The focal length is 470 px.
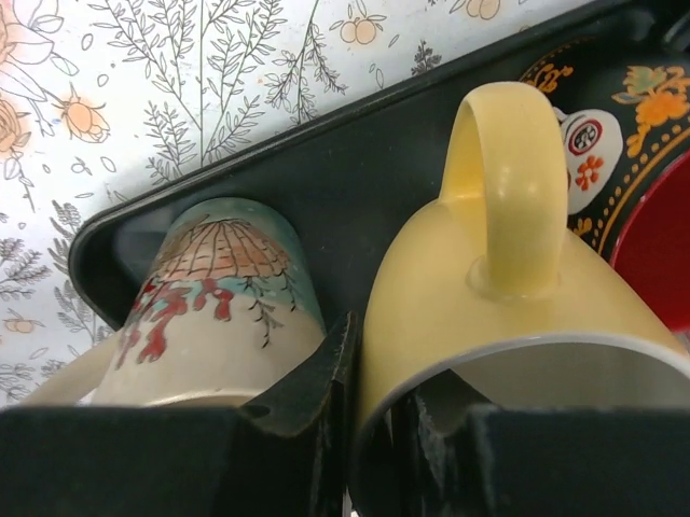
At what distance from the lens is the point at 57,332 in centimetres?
28.3

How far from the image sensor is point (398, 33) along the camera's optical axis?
21.6cm

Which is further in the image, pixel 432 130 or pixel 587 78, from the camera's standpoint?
pixel 432 130

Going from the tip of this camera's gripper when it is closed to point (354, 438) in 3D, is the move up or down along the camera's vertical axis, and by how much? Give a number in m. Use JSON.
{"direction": "down", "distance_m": 0.019}

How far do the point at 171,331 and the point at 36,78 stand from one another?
13.5cm

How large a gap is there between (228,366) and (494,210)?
97mm

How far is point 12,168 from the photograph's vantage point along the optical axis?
0.746 feet

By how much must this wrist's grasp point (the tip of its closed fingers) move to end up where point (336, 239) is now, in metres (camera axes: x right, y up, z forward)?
(-0.014, 0.031, 0.126)

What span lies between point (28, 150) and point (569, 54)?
25.6 cm

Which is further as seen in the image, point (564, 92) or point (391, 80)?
point (391, 80)

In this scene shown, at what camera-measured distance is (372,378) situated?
0.335 ft

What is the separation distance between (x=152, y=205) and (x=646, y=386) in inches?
8.52

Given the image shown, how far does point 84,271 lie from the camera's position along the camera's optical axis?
0.786ft

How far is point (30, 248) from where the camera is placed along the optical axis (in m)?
0.251

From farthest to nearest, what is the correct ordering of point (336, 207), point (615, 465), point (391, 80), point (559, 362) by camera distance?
point (336, 207) → point (391, 80) → point (559, 362) → point (615, 465)

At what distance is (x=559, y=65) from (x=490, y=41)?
3.5 centimetres

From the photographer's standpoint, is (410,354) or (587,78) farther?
(587,78)

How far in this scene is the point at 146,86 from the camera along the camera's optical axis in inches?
8.45

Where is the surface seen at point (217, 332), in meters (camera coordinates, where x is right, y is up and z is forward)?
(-0.041, -0.024, 0.155)

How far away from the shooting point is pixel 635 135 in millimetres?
159

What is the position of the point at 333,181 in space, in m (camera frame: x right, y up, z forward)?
(-0.006, 0.041, 0.254)

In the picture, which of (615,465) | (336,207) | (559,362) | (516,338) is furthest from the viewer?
(336,207)

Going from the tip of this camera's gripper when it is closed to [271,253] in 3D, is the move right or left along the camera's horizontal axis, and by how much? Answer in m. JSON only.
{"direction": "left", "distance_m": 0.042}

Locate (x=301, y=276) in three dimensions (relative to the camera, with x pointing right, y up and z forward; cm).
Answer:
(-2.0, -0.8, 21.5)

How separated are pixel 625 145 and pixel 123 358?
7.43 inches

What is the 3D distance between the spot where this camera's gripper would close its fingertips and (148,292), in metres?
0.096

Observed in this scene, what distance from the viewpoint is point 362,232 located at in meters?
0.275
